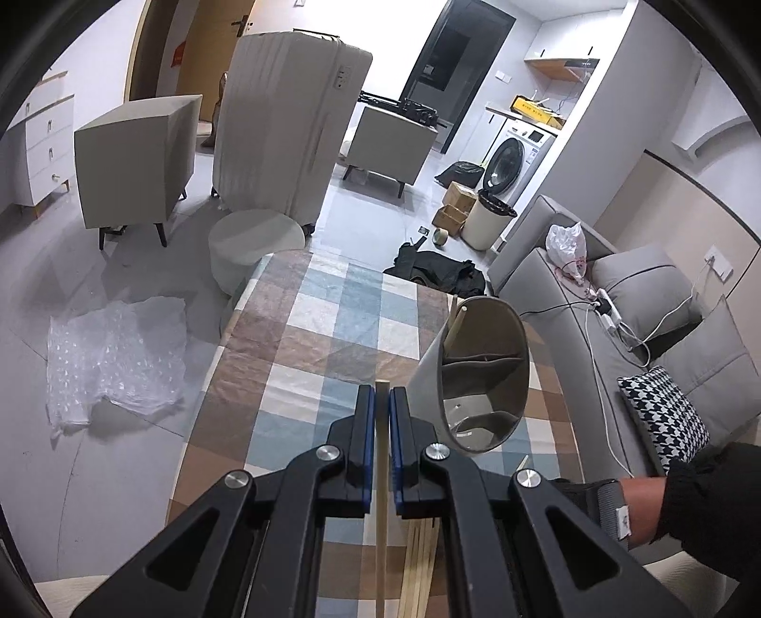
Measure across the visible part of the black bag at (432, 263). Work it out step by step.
Real size ≈ 35.7 cm
Endpoints: (398, 253), (484, 280)
Size in the image = √((484 − 398)² + (280 − 253)²) = 90 px
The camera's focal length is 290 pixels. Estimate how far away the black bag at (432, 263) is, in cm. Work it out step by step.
Depth = focal length × real size / size in the image = 290 × 35.7 / 90 = 115.0 cm
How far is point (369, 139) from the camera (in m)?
1.372
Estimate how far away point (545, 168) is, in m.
1.287
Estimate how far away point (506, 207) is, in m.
1.423
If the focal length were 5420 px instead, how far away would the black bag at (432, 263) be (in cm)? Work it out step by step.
Depth = focal length × real size / size in the image = 5420 × 35.7 / 90 = 2149.9 cm
